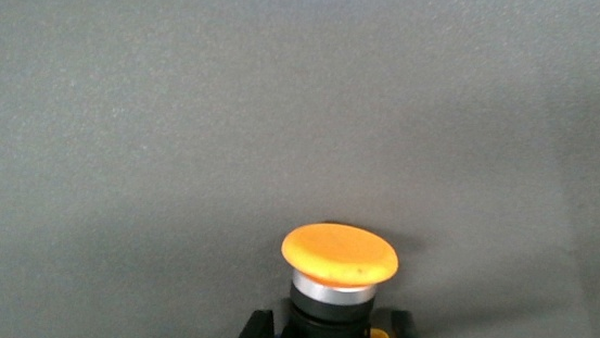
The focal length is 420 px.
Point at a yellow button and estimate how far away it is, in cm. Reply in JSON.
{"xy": [339, 254], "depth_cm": 13.7}
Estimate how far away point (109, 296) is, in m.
0.171
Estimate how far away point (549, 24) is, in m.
0.146
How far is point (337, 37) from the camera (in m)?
0.149
